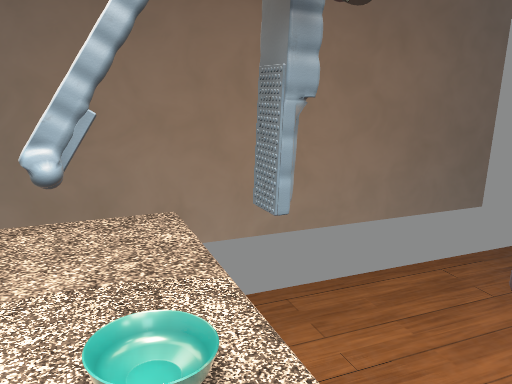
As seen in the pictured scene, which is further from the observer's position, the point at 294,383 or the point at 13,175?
the point at 13,175

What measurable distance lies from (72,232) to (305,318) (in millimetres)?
1636

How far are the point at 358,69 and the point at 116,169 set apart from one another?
2.064 m

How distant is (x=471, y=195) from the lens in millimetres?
4533

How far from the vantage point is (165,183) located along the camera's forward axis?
3.241 metres

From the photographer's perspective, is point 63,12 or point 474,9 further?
point 474,9

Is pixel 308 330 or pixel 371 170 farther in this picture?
pixel 371 170

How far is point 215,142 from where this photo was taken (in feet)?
10.878

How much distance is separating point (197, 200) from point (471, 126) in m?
2.767

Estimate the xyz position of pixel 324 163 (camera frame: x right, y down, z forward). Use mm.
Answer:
(573, -238, 3740)

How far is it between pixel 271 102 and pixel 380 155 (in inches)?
151.58

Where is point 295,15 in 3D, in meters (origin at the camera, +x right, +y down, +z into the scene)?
(0.022, -0.098, 0.247)

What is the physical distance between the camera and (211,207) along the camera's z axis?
3431 millimetres

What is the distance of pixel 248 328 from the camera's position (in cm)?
69.1

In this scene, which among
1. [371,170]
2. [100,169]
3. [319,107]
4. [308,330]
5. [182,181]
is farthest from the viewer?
[371,170]

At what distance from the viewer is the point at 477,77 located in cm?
417.8

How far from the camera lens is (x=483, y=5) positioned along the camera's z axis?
13.119 ft

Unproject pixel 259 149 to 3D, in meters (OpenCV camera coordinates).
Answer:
(0.002, -0.027, 0.288)

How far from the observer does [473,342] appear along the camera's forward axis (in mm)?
2245

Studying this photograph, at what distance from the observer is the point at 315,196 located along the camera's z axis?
3.785 metres

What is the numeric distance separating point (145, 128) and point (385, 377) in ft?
7.043

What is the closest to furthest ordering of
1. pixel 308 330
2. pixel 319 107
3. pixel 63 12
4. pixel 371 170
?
pixel 308 330, pixel 63 12, pixel 319 107, pixel 371 170

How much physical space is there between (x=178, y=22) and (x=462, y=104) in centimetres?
274.1
